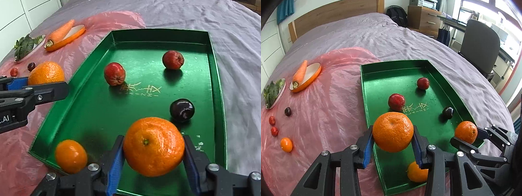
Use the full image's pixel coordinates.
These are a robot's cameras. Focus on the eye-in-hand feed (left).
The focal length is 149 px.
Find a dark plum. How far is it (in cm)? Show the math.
Location: (182, 110)
Opposite edges: (170, 115), (193, 105)
Apparent size = sqrt((193 - 170)^2 + (115 - 105)^2) = 25 px
Real size: about 2.9 cm
Depth = focal length * real size / apparent size = 149 * 2.9 / 25 = 17.3 cm
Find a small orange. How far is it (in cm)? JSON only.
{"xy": [71, 156], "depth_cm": 12.9}
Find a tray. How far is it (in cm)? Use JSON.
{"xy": [90, 93], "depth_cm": 22.6}
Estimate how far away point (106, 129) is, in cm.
18.1
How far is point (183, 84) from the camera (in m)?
0.219
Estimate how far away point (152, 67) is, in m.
0.253
